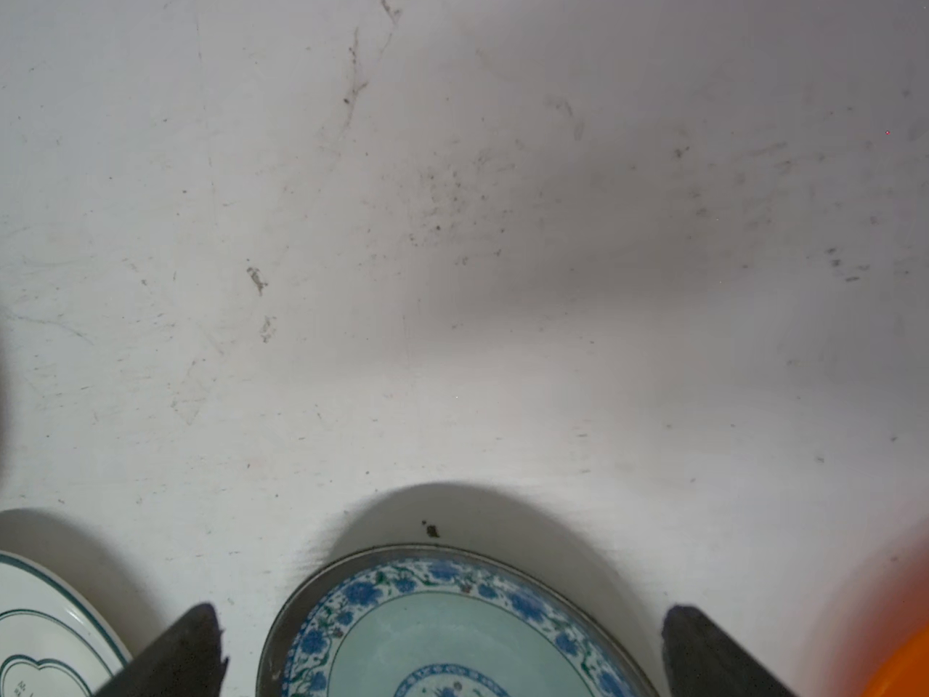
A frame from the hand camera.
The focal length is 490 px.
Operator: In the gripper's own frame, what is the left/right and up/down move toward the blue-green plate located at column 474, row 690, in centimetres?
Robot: 1.4 centimetres to the right and 9.1 centimetres down
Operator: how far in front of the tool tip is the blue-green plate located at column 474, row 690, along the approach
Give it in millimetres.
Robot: 44 millimetres
